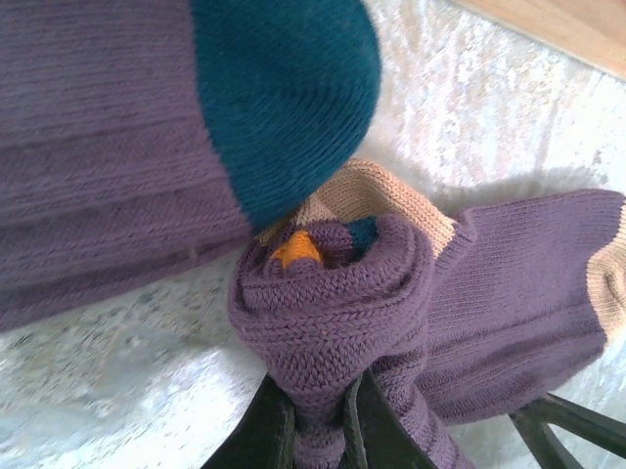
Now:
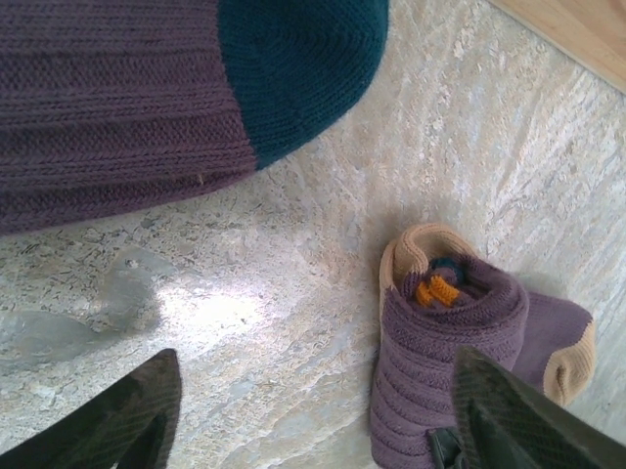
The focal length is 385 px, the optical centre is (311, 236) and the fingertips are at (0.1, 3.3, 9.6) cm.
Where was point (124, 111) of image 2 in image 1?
[103, 194]
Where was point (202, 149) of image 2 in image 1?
[191, 222]
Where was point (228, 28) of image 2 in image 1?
[208, 91]
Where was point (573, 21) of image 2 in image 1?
[588, 29]
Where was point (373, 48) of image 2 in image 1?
[365, 95]
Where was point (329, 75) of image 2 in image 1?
[320, 128]
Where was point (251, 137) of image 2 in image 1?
[242, 204]
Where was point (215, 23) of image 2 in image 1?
[194, 88]
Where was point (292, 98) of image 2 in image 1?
[284, 156]
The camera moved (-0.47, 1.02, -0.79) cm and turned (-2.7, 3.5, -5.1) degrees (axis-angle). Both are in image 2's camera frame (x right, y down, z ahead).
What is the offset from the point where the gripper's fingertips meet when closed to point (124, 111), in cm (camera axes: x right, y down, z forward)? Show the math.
Same point in image 1: (103, 194)
Lens distortion: small
Corrected for the turn = (103, 194) rotated by (2.7, -3.5, 5.1) degrees = (75, 153)
Shift in x = 75 - 124 = -49 px
Pixels from centre = 75 - 311 = -236 px
Depth = (focal length * move right - pixels from centre * move ahead) / shift = (385 * (-0.47) - (-236) * (-0.79)) / (-49) = (-180.95 - 186.44) / (-49) = -367.39 / (-49) = 7.5 cm
Right of the camera = (x - centre x) * depth / focal length = (124 - 311) * 7.5 / 385 = -3.6 cm
Down from the camera = (y - centre y) * depth / focal length = (111 - 236) * 7.5 / 385 = -2.4 cm
From the fingertips = (right, down, depth) - fingertips = (-3.6, -2.4, 7.5) - (0.1, 3.3, 9.6) = (-3.7, -5.7, -2.1) cm
Between the fingers? no
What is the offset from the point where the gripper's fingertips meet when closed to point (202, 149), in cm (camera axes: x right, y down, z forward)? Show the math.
Same point in image 1: (191, 222)
Lens distortion: small
Corrected for the turn = (191, 222) rotated by (2.7, -3.5, 5.1) degrees = (167, 191)
Shift in y = 191 - 149 = 42 px
Pixels from centre = 191 - 236 = -45 px
Depth = (focal length * move down - pixels from centre * move ahead) / shift = (385 * 1.02 - (-45) * (-0.79)) / 42 = (392.7 - 35.55) / 42 = 357.15 / 42 = 8.5 cm
Right of the camera = (x - centre x) * depth / focal length = (202 - 311) * 8.5 / 385 = -2.4 cm
Down from the camera = (y - centre y) * depth / focal length = (149 - 236) * 8.5 / 385 = -1.9 cm
From the fingertips = (right, down, depth) - fingertips = (-2.4, -1.9, 8.5) - (0.1, 3.3, 9.6) = (-2.5, -5.2, -1.1) cm
Between the fingers? no
